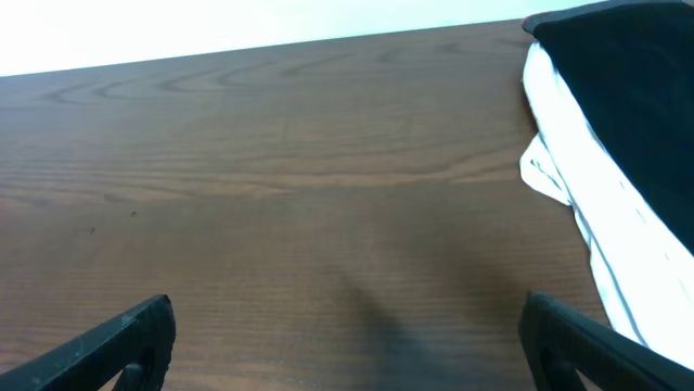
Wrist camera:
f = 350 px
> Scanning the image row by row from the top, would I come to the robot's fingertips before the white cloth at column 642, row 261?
No.
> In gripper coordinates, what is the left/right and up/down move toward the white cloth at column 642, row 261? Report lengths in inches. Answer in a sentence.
The alignment correction needed for the white cloth at column 642, row 261 in the end effector's frame is 7.5 in to the right and 2.4 in down.
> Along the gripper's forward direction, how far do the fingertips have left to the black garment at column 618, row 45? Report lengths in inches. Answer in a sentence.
For the fingertips to be even with the black garment, the arm must advance 12.6 in.
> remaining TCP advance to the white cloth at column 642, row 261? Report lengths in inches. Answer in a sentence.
The forward offset of the white cloth from the gripper's fingertips along the approach axis is 4.5 in.
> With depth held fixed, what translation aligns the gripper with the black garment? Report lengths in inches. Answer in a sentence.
In the wrist camera view, aligning the jaws with the black garment takes a move of 11.1 in to the right and 2.4 in up.
